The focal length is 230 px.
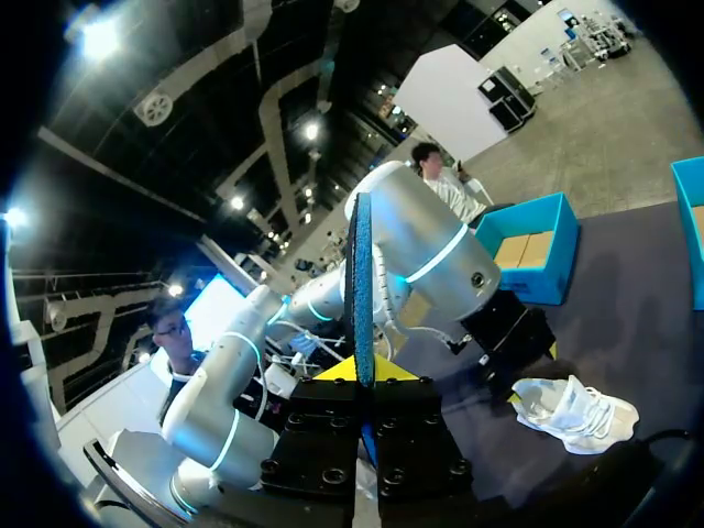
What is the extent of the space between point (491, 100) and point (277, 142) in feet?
19.068

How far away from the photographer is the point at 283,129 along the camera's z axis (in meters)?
5.328

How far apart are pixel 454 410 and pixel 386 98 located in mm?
7443

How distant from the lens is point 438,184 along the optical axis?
1.747 meters

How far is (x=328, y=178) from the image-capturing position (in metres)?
7.430

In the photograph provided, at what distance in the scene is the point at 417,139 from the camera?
6144 mm

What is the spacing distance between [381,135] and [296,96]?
2990mm

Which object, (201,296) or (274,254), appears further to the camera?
(274,254)

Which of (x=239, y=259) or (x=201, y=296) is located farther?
(x=239, y=259)

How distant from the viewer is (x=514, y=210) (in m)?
0.678

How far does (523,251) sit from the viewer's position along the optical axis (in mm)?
686

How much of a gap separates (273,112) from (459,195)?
17.915 feet

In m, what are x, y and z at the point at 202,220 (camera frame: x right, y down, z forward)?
(-4.594, -1.397, 5.179)

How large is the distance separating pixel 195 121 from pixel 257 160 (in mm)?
2546

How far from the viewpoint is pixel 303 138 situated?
6.162 meters

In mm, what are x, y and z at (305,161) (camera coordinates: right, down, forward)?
(-2131, -3745, 7113)

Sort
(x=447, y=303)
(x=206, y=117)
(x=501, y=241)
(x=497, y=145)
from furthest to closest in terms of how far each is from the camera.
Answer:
(x=497, y=145) → (x=206, y=117) → (x=501, y=241) → (x=447, y=303)

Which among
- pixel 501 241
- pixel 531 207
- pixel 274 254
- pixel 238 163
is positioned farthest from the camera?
pixel 274 254

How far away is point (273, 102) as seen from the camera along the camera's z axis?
14.039 feet

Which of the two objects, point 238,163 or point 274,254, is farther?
point 274,254

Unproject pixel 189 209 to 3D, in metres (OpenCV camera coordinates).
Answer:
(-4.569, -1.569, 4.518)

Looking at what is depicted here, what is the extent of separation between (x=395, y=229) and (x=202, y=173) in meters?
6.099

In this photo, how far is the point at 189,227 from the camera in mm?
4853
